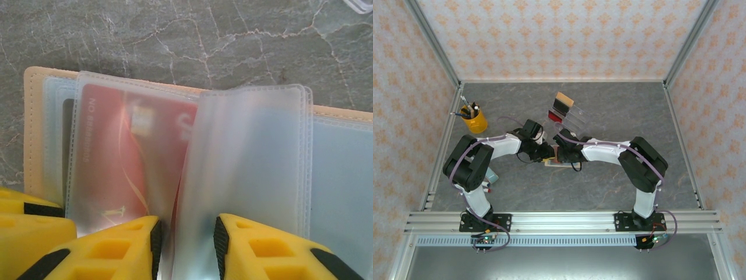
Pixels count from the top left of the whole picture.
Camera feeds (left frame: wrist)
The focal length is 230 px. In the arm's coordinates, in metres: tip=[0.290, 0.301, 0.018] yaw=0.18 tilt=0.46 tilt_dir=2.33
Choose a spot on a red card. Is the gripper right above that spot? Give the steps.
Red card: pixel (125, 151)
Where the gripper would land: (189, 224)
Gap right in the image ≈ -0.025 m
Gap up in the image ≈ 0.030 m
Image right, in the arm's axes = (cos(yaw), sin(yaw)) = (cos(0.18), sin(0.18)) = (0.984, 0.179)
Image up, in the arm's axes = (-sin(yaw), cos(yaw)) = (-0.179, 0.984)
Move = gap right × image right + gap up × image up = -0.025 × (0.984, 0.179) + 0.030 × (-0.179, 0.984) = (-0.030, 0.025) m
Goal = tip + move = (0.290, 0.301) + (-0.030, 0.025) = (0.260, 0.326) m
Distance to move = √((-0.030)² + 0.025²) = 0.039 m
Lined up (within 0.02 m)? 0.039 ≥ 0.02, so no
